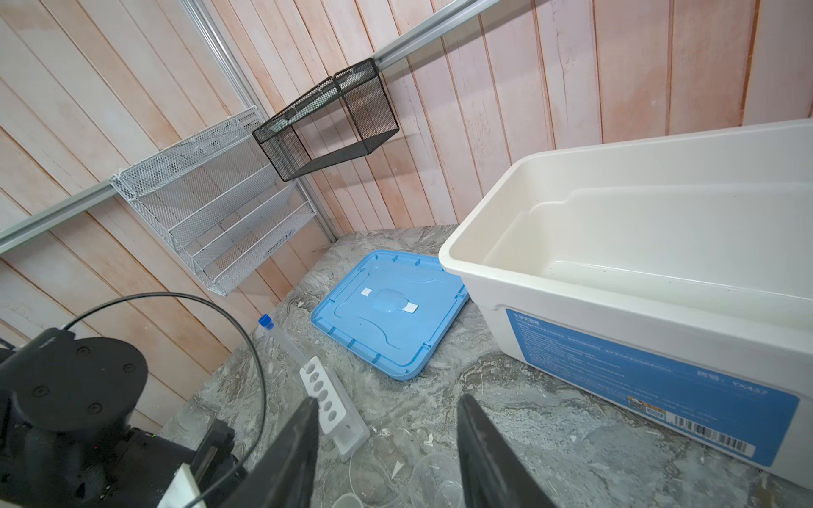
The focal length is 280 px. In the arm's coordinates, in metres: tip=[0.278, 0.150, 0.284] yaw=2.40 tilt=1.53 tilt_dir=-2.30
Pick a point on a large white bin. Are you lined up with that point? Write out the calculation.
Large white bin: pixel (631, 256)
Going straight down, the gripper lands: below the picture
Offset right in the picture ≈ 0.257 m
Offset up in the picture ≈ 0.264 m
Picture right, in the arm's axes = (cos(yaw), sin(yaw)) = (cos(2.40), sin(2.40)) = (-0.737, 0.675)
Picture up, in the arm's axes = (-sin(yaw), cos(yaw)) = (-0.675, -0.737)
Move = offset right · picture right + offset up · picture up = 0.257 · (-0.737, 0.675) + 0.264 · (-0.675, -0.737) = (-0.368, -0.021) m
New position = tip + move = (0.278, 0.150) + (-0.368, -0.021) = (-0.090, 0.129) m
Distance to move = √((-0.368)² + (-0.021)²) = 0.369 m
Lined up (within 0.02 m)? 0.369 ≥ 0.02, so no
